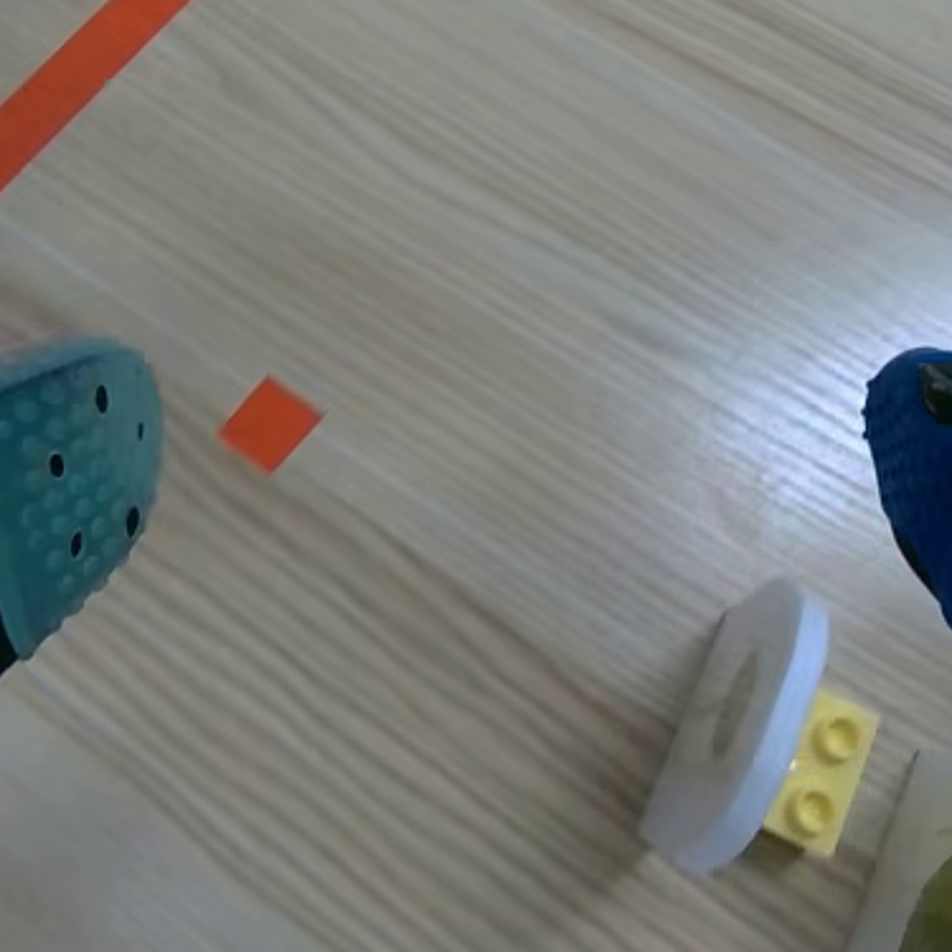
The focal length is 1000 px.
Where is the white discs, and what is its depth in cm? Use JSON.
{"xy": [742, 724], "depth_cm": 17.3}
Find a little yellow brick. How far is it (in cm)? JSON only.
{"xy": [821, 767], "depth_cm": 21.7}
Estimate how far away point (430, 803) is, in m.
0.229
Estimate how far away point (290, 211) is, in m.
0.276
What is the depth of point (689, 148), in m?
0.288
